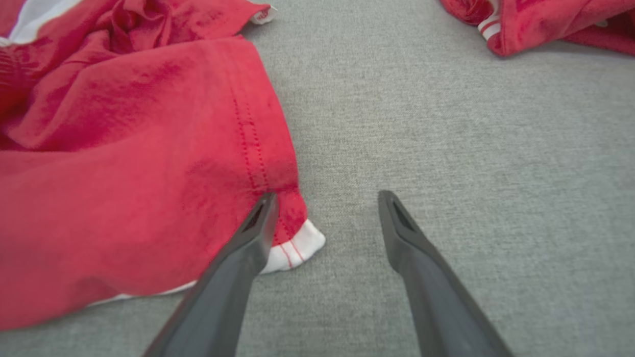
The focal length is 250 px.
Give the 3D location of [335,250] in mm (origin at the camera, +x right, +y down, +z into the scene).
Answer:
(8, 30, 103)

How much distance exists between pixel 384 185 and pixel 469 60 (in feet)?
0.377

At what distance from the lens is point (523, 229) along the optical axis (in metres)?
0.101

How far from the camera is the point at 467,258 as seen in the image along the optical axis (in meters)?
0.098

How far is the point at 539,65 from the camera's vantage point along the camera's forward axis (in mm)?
156

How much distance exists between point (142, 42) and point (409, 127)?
6.94 inches

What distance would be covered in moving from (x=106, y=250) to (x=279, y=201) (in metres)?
0.063

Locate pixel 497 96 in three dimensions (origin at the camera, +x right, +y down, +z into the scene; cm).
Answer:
(10.4, -4.7, 14.2)

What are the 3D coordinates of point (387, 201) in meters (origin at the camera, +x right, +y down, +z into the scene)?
(0.027, 0.009, 0.097)

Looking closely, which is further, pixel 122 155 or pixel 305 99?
pixel 305 99

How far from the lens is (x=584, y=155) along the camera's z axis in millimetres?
118

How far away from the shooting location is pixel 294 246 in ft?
0.331

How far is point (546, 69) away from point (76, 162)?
0.265 metres

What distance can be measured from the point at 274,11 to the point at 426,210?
0.651 ft

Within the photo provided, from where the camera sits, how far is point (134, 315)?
0.318ft

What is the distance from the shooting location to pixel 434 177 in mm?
116

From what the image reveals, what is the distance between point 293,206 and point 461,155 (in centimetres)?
8.5

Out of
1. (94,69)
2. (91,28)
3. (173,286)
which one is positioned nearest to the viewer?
(173,286)

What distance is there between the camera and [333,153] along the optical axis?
5.01 inches

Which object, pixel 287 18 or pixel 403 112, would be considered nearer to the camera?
pixel 403 112

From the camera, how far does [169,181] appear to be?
97 millimetres

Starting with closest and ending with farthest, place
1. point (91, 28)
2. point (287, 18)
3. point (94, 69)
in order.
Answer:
1. point (94, 69)
2. point (91, 28)
3. point (287, 18)

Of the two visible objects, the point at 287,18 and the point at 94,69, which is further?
the point at 287,18
